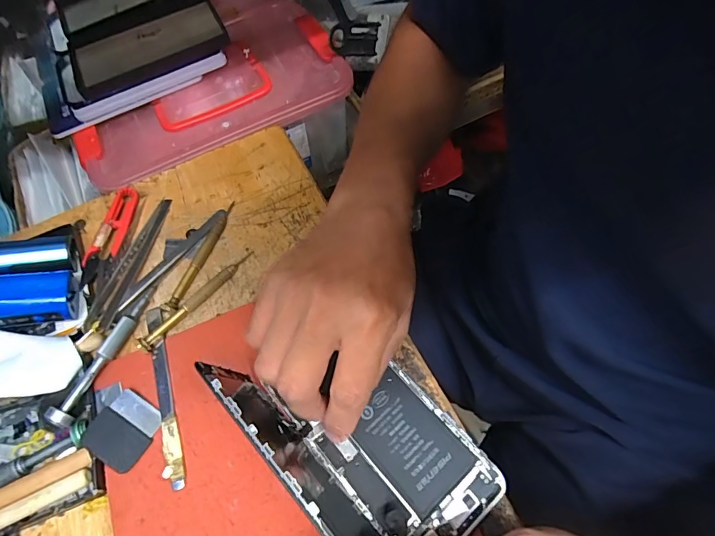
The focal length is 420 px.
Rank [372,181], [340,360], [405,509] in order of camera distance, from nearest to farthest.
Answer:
[340,360], [405,509], [372,181]

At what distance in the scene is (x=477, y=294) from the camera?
18.64 inches

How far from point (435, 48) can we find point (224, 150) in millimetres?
209

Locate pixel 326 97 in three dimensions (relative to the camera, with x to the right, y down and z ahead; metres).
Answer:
(-0.036, -0.190, 0.459)

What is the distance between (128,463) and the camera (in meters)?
0.27

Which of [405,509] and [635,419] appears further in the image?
[635,419]

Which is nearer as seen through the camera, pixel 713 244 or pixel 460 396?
pixel 713 244

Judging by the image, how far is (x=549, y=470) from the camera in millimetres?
388

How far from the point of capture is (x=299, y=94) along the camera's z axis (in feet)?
1.52

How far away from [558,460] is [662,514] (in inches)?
2.93

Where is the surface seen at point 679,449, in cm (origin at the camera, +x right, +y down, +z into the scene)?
(24.9, 14.1, 35.5)

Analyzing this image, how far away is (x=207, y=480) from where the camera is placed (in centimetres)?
26.8

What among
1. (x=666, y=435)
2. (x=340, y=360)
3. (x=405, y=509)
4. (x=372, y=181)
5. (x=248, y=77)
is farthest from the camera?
(x=248, y=77)

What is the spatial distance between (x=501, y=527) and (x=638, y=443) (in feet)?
0.57

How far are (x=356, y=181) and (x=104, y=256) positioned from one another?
0.717 feet

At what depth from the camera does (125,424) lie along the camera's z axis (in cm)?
27.6

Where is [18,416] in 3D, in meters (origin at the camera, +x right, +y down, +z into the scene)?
(-0.240, 0.105, 0.287)

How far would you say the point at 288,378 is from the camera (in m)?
0.22

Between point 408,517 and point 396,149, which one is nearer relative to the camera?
point 408,517

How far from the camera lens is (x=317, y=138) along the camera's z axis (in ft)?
1.73

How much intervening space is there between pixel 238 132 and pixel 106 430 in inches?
12.10

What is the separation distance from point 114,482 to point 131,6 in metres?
0.50

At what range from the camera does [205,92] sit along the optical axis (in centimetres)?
46.7
